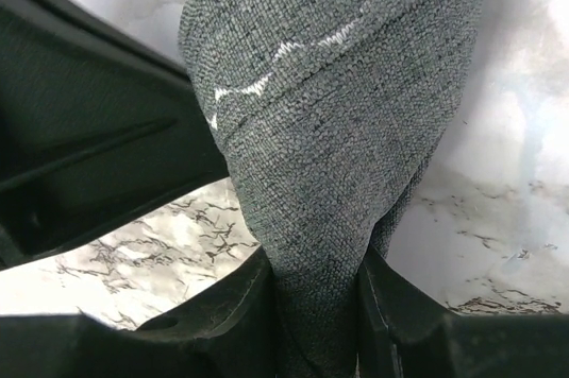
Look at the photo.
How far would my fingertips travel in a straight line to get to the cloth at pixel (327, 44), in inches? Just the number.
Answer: 3.2
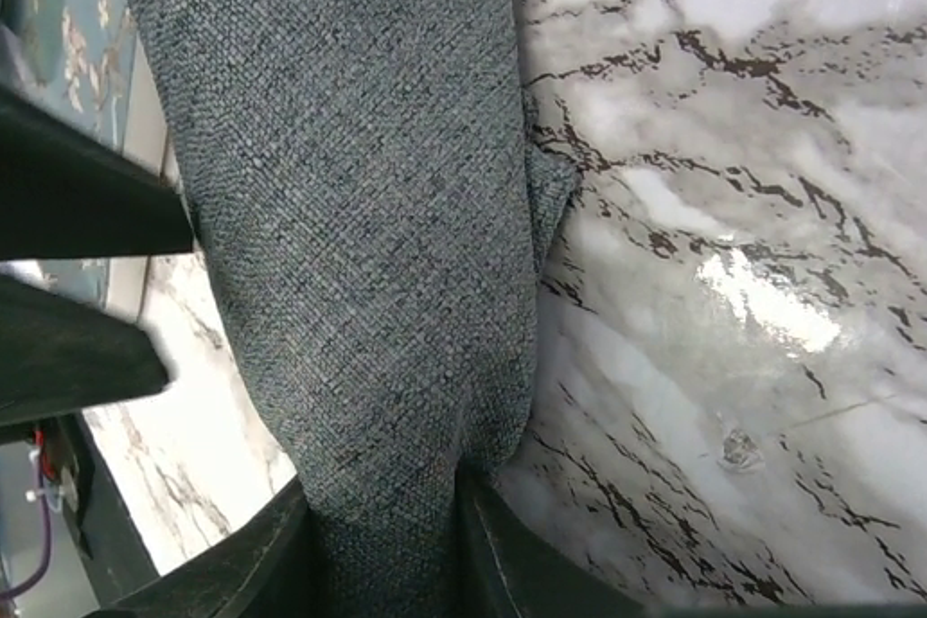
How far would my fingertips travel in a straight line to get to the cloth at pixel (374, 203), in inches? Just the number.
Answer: 2.5
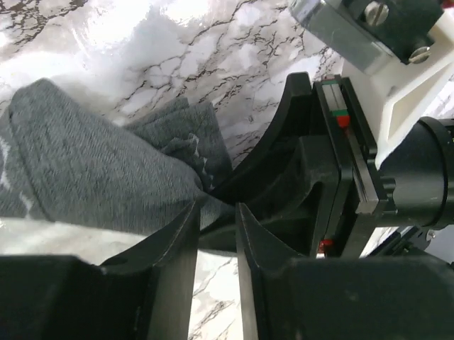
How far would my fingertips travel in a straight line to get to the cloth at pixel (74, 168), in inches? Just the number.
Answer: 2.9
